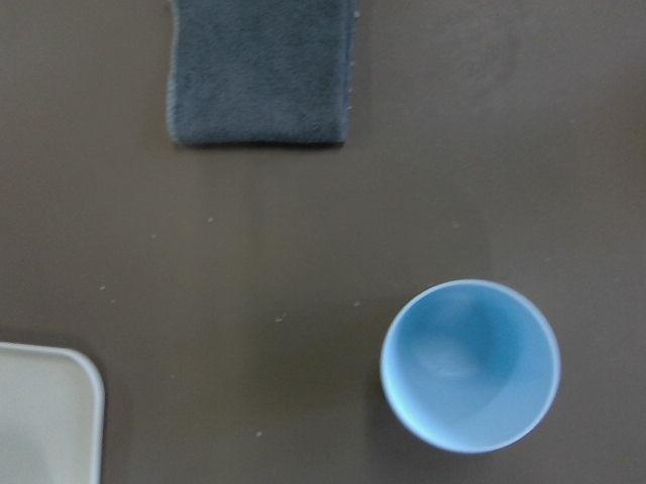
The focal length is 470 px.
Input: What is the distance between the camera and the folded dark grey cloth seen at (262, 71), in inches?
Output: 12.3 inches
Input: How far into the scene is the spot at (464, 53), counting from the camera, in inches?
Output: 11.7 inches
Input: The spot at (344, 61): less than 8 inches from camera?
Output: No
